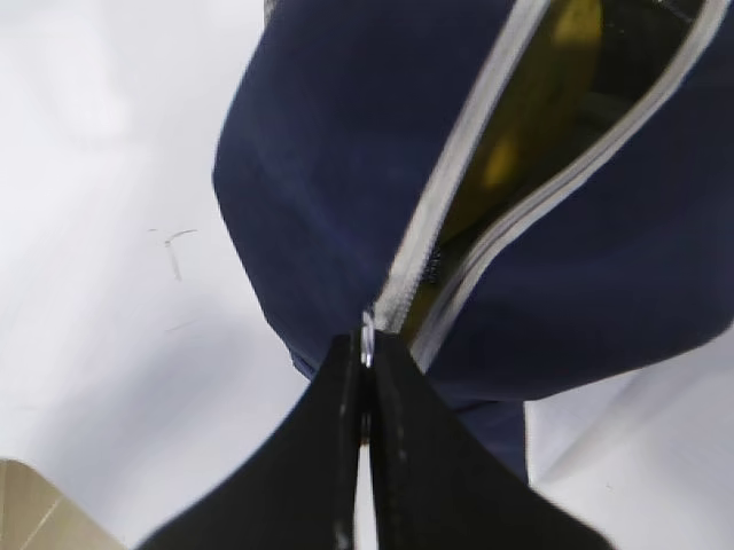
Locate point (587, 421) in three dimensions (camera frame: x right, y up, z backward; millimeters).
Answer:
(111, -85, -287)

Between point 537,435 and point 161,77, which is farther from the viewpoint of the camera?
point 161,77

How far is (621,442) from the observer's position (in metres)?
0.281

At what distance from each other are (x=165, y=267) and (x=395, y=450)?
312 mm

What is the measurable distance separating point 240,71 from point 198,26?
0.062 meters

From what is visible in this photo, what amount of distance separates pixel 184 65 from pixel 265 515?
424 mm

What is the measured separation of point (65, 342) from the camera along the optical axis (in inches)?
13.62

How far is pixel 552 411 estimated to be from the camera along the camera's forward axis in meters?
0.292

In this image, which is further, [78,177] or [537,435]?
[78,177]

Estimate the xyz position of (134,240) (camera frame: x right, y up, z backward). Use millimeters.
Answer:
(-154, 9, -370)

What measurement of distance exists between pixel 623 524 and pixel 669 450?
42 millimetres

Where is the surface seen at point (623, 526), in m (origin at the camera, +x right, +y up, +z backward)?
(0.119, -0.128, -0.267)

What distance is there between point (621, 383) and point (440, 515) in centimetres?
26.4

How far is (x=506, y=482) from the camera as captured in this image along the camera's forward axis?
0.068 m

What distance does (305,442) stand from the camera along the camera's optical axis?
0.255ft

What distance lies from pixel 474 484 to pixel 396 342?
0.045 metres

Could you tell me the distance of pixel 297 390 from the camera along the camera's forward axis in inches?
12.37

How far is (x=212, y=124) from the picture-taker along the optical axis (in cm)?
40.0

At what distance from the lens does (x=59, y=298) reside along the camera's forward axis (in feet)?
1.179

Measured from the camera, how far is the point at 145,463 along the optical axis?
30.9 cm

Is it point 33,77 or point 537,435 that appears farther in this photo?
point 33,77
